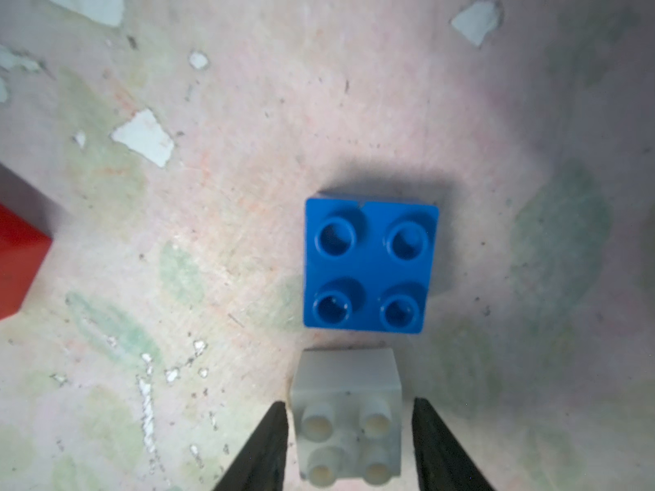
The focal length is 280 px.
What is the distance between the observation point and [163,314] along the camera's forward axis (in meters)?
0.097

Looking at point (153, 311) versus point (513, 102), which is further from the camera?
point (153, 311)

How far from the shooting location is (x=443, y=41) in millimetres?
73

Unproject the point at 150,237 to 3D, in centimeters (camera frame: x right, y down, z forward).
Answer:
(-5.6, -0.2, 9.1)

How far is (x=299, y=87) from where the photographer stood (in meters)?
0.078

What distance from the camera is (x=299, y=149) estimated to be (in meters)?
0.082

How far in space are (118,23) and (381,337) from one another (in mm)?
114

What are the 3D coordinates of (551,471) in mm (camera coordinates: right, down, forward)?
(90, 85, 103)

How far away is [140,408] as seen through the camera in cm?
10.7

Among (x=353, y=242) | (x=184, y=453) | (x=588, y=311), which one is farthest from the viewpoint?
(x=184, y=453)

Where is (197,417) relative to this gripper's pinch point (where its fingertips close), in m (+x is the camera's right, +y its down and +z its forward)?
(-0.055, 0.008, 0.013)

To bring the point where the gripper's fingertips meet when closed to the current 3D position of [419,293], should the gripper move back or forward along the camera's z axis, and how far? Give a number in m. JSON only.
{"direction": "back", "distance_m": 0.023}

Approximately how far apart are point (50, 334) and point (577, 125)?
180 mm

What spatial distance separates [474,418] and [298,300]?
3.07 inches

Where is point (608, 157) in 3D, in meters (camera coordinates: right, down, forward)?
(0.082, -0.024, 0.077)

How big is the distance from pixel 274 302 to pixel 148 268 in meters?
0.042

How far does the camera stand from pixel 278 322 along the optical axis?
9.5cm

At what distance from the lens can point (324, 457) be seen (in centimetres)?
7.8

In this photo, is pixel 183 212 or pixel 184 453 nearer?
pixel 183 212

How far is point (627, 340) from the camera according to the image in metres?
0.089

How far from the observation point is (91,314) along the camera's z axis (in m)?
0.098

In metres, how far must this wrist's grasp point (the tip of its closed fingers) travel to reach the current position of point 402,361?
0.026

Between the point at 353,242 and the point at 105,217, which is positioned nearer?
the point at 353,242

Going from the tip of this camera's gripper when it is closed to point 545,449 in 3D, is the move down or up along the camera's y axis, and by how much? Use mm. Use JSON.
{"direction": "down", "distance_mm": 21}

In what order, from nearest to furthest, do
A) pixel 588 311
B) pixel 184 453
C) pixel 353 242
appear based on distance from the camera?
pixel 353 242 → pixel 588 311 → pixel 184 453

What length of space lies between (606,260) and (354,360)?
8.6cm
